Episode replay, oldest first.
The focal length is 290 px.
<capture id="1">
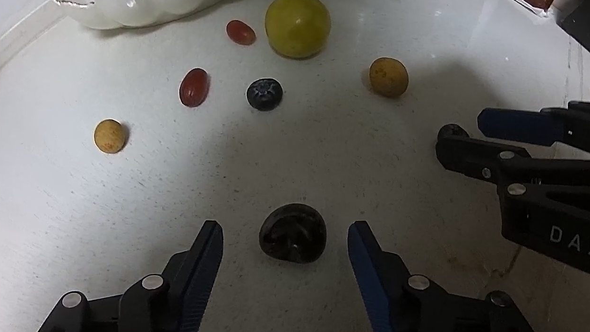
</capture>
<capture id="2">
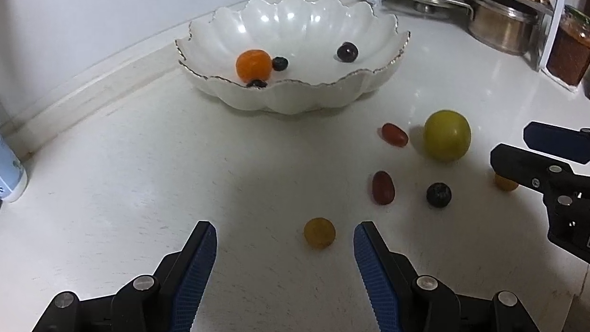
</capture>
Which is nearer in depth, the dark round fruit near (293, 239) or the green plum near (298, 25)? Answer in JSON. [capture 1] {"result": "dark round fruit"}
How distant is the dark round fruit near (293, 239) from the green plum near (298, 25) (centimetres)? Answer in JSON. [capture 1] {"result_cm": 13.7}
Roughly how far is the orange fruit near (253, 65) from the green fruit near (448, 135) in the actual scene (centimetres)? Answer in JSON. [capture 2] {"result_cm": 22.7}
